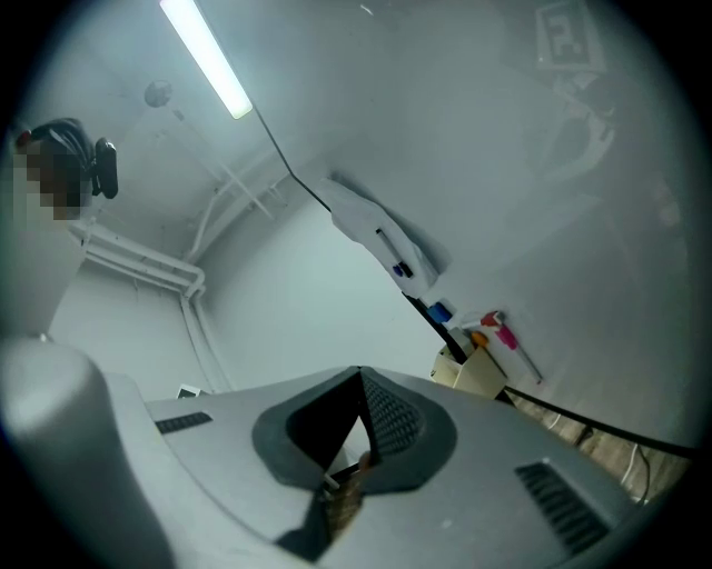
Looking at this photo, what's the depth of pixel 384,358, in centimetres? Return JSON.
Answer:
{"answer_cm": 147.3}
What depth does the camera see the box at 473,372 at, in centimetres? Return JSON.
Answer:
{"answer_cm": 23.6}
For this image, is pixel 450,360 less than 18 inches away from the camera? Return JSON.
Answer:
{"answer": true}
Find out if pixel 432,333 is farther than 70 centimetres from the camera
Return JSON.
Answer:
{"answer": true}
